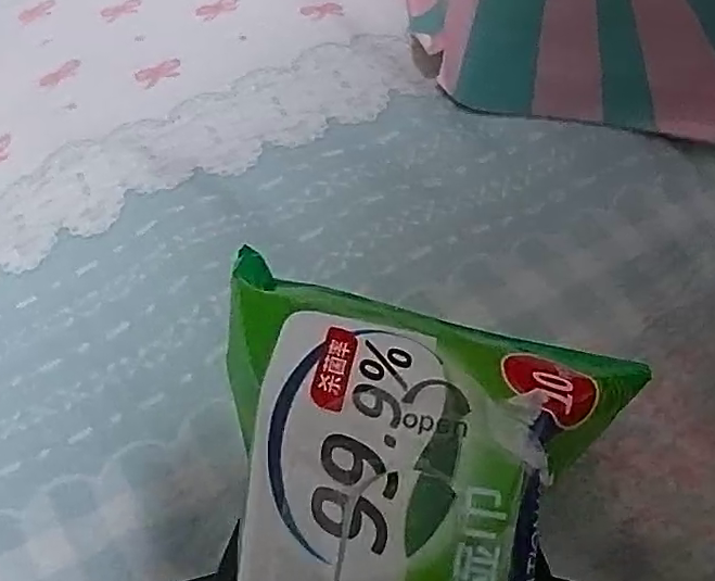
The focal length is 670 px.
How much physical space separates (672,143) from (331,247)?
4.47 inches

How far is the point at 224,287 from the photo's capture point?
6.05 inches

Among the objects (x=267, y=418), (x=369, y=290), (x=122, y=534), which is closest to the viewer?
(x=267, y=418)

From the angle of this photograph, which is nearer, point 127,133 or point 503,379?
point 503,379

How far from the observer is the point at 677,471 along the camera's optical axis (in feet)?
0.420

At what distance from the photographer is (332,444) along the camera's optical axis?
0.084 metres

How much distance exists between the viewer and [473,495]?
3.27 inches

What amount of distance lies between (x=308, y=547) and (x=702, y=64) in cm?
16.7

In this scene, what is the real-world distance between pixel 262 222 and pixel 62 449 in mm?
72

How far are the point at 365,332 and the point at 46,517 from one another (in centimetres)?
8.0

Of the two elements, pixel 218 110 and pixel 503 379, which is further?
pixel 218 110

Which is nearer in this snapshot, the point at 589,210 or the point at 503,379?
the point at 503,379

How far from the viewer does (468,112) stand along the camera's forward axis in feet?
0.629

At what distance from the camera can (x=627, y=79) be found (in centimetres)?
17.5

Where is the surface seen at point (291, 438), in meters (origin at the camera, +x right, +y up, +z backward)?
(-0.009, -0.019, -0.085)

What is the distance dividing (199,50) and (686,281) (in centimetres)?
16.3

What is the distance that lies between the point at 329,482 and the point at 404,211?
0.322ft

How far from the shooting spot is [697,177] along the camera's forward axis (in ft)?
0.597

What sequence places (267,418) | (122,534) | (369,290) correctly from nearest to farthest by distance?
(267,418) < (122,534) < (369,290)

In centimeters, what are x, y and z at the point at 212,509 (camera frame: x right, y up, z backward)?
(-2.9, -4.2, -12.4)

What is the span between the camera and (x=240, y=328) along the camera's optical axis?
0.336ft

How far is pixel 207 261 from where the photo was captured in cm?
15.8

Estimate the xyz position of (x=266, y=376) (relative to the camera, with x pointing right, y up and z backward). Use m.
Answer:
(-0.012, -0.011, -0.090)
